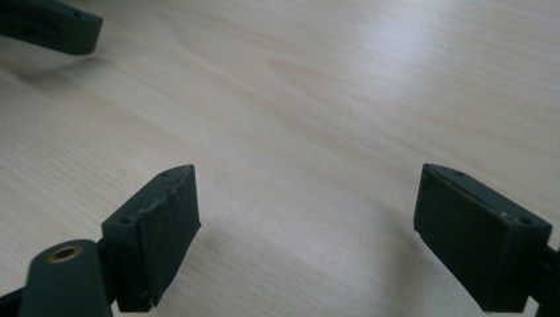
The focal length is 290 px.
Depth estimate for pixel x=423, y=231, please. A rough figure will do.
88 mm

How far back from the lens is pixel x=52, y=111? A rough figure will do.
145 mm

Tell me the distance between the camera and pixel x=381, y=144. A rough figure will do.
135 mm

